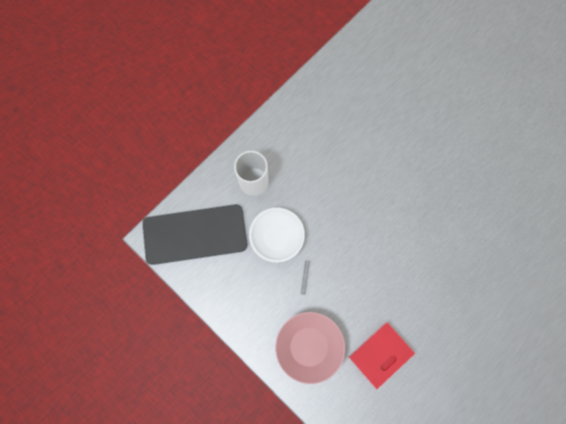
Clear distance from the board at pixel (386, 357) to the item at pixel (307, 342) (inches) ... 0.8 in
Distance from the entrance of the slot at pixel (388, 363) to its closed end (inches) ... 0.4 in
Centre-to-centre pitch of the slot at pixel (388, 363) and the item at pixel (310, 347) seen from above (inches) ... 4.6 in
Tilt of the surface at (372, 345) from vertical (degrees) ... 90°
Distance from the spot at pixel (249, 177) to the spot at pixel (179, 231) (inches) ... 5.4 in
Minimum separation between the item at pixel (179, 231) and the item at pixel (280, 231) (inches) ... 0.5 in
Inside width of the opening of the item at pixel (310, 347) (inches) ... 3.8 in
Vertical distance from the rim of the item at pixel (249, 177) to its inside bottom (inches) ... 3.0 in
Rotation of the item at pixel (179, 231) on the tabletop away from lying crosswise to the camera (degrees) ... 8°
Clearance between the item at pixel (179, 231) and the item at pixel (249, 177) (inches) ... 0.9 in
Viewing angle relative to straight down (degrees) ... 13°
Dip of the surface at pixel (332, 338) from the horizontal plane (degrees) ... 52°
